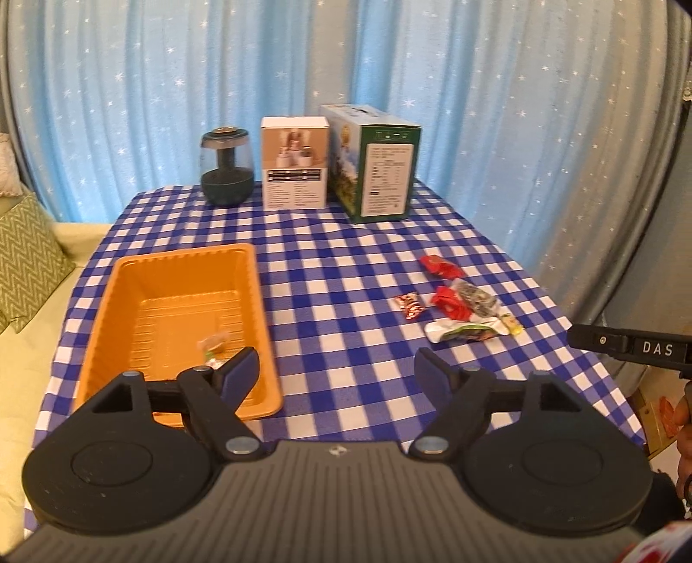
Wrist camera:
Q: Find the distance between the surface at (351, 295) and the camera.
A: 482 mm
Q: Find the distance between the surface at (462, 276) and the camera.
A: 536 mm
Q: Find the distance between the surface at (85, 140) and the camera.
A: 853 mm
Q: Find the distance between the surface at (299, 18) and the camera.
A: 696 mm
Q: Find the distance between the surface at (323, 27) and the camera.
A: 618 mm
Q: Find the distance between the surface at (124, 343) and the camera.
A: 345 mm
